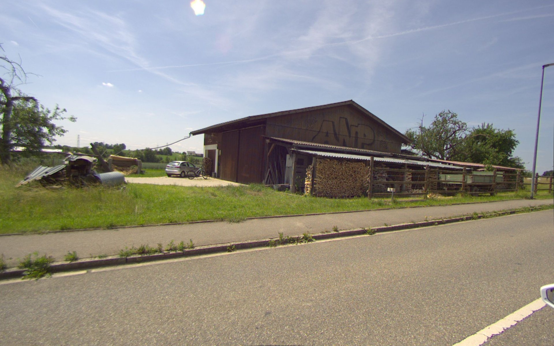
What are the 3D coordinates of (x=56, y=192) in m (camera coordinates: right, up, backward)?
(-6.44, -0.49, -8.23)

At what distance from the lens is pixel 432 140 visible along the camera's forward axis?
3354cm

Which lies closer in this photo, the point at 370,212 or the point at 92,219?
the point at 92,219

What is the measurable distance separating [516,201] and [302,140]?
1171 centimetres

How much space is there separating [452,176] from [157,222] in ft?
59.0

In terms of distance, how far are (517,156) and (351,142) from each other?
29634mm

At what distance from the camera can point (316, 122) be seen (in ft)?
71.9

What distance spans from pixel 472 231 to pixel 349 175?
337 inches

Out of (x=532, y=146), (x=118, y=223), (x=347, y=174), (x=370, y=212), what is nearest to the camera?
(x=118, y=223)

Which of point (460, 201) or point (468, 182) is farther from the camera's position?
point (468, 182)

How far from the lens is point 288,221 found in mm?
7246

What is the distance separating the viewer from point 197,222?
6.54 metres

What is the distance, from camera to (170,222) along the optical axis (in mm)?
6446

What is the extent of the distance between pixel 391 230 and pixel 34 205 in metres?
8.85

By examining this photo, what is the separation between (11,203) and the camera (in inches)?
261

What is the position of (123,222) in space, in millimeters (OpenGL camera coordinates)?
(-3324, -972, -6071)

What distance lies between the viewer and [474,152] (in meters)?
35.1

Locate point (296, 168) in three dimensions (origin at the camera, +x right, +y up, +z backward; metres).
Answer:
(1.07, 0.39, -17.88)

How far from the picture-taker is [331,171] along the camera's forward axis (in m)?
15.2

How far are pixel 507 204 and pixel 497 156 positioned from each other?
100 ft

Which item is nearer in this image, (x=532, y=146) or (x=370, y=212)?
(x=370, y=212)

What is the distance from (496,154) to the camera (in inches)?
1483

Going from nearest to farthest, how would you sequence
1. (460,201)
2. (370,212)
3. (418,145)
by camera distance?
(370,212) → (460,201) → (418,145)
